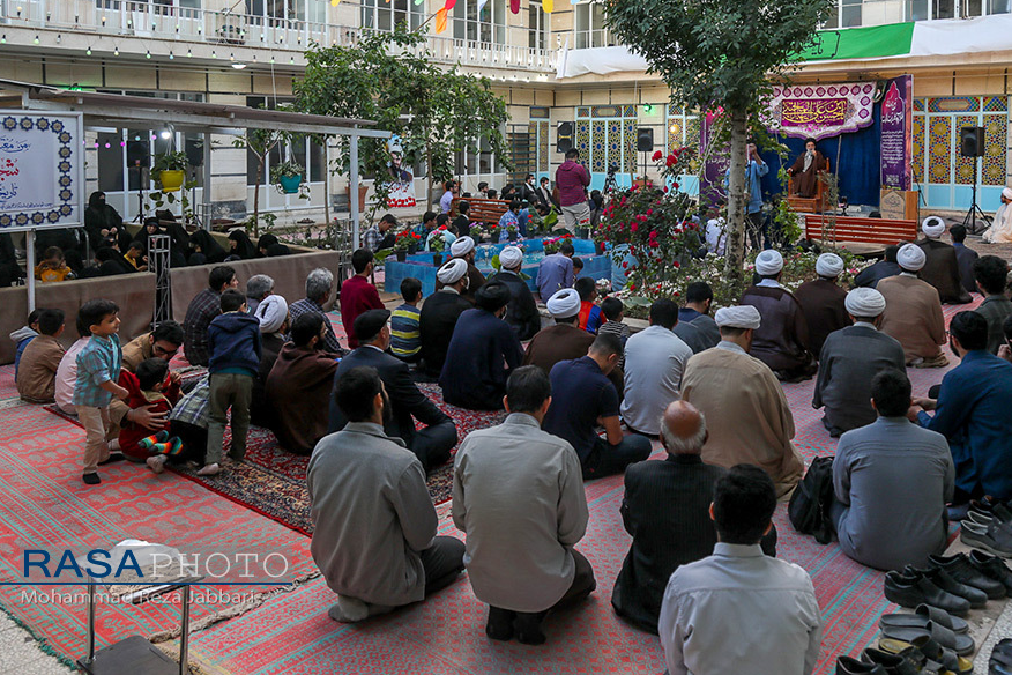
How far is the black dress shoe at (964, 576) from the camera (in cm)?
395.1
